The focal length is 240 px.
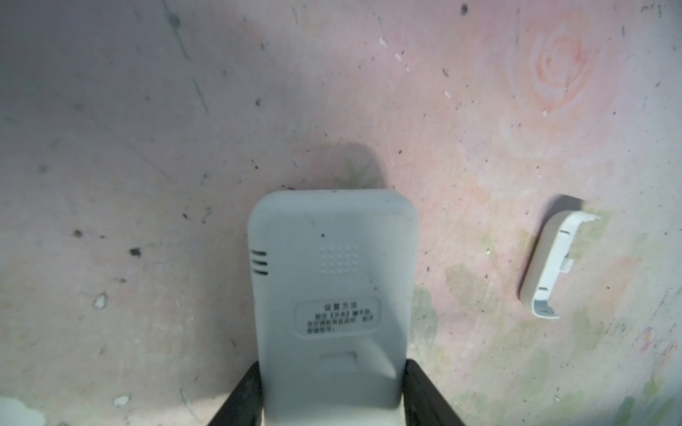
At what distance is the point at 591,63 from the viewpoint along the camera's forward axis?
99mm

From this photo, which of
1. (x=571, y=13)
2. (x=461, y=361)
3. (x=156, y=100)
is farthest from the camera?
(x=461, y=361)

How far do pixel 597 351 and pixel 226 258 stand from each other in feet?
0.802

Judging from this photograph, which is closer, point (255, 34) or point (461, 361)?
point (255, 34)

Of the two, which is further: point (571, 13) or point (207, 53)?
point (571, 13)

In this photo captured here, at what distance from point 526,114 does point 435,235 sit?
0.058 m

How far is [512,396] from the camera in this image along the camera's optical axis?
14.7cm

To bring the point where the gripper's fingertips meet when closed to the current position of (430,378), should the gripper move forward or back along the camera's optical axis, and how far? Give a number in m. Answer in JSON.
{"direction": "forward", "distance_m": 0.026}

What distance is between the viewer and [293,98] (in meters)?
0.071

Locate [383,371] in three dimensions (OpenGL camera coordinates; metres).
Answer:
(0.017, -0.044, -0.081)

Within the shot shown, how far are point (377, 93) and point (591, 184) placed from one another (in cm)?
12.2

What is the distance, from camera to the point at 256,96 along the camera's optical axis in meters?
0.068

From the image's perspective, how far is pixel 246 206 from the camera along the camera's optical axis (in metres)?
0.074

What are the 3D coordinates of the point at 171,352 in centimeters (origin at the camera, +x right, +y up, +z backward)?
(-5.3, -3.7, -7.9)

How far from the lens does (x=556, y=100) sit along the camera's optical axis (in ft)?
0.324

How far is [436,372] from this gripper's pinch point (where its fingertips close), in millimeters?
62

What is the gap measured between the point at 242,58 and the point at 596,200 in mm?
172

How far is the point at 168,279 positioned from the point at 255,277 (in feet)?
0.093

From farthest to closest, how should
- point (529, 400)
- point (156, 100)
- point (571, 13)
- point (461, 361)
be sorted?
1. point (529, 400)
2. point (461, 361)
3. point (571, 13)
4. point (156, 100)

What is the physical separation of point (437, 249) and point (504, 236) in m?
0.037

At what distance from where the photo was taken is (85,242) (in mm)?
65

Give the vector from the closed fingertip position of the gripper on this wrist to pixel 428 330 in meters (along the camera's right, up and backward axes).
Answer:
(0.046, 0.009, -0.017)

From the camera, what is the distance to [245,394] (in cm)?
7.4

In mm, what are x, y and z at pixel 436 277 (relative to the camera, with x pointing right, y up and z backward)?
(45, -18, -104)

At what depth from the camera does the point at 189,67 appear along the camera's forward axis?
0.204 feet

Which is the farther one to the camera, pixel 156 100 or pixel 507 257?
pixel 507 257

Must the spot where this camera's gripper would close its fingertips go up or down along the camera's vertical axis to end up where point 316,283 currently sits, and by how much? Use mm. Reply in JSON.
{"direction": "up", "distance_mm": 37}
